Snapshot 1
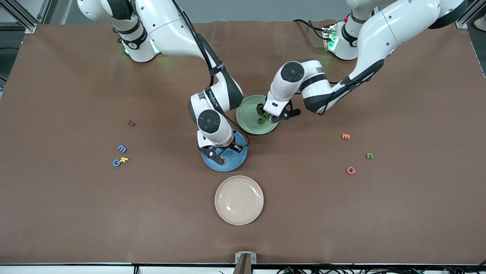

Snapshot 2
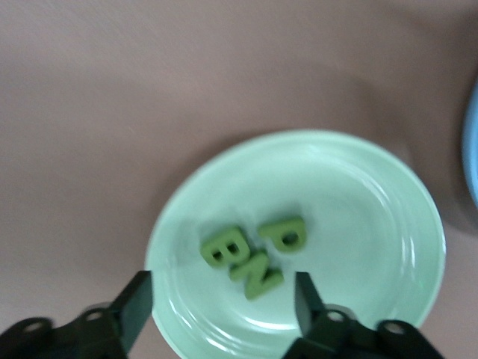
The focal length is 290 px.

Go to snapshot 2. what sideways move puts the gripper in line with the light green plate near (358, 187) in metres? right 0.09 m
